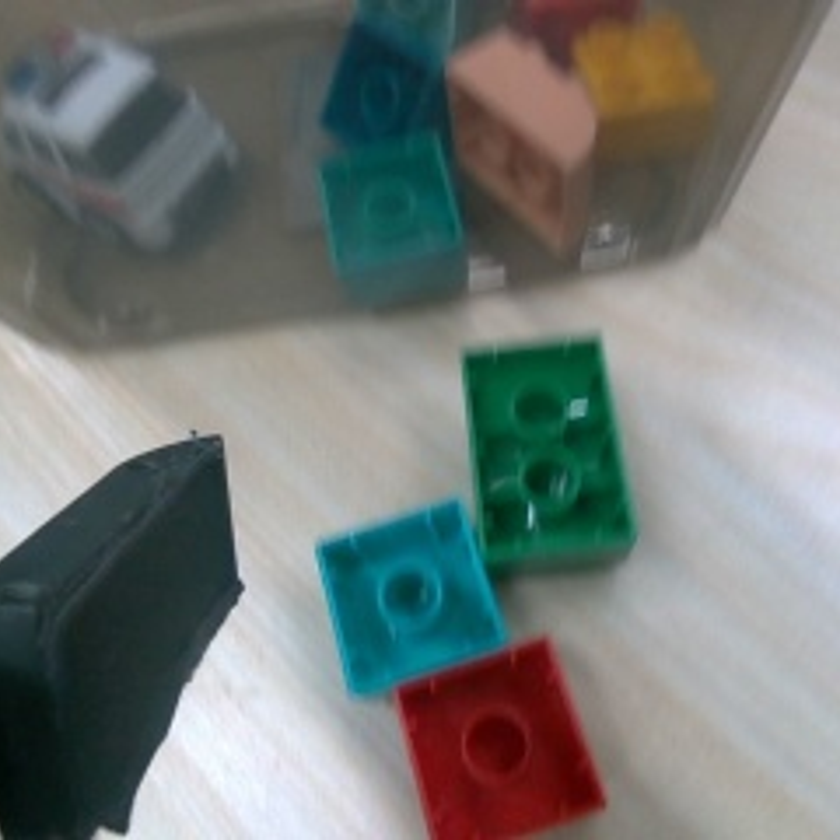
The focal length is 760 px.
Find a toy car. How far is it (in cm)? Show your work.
Pixel: (117, 124)
Edges: (16, 64), (195, 205)
Size in pixels = √((195 - 16)² + (205 - 64)²) = 228 px
Physical size ≈ 3.9 cm
Distance = focal length × physical size / size in pixels = 760 × 3.9 / 228 = 13.0 cm
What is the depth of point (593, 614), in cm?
17.0
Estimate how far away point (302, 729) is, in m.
0.163
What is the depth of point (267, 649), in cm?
17.1
